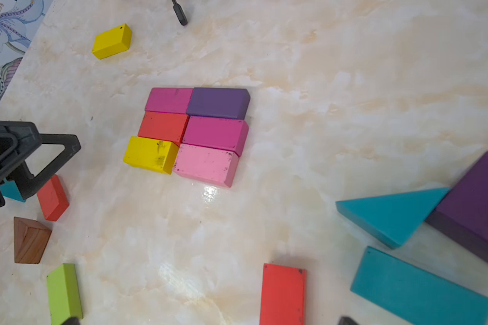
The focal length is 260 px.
Can you estimate how wide the purple brick seen at (220, 103) actually is? Tell me briefly.
Answer: 3.0 centimeters, roughly.
Of the two, the purple brick seen at (220, 103) and the teal triangle seen at (389, 216), which one is farther back? Tell me briefly.
Answer: The purple brick sits farther back.
Next: the purple triangle seen at (471, 214) or the yellow brick seen at (150, 154), which is closer to the camera? Tell me briefly.
Answer: Looks like the purple triangle.
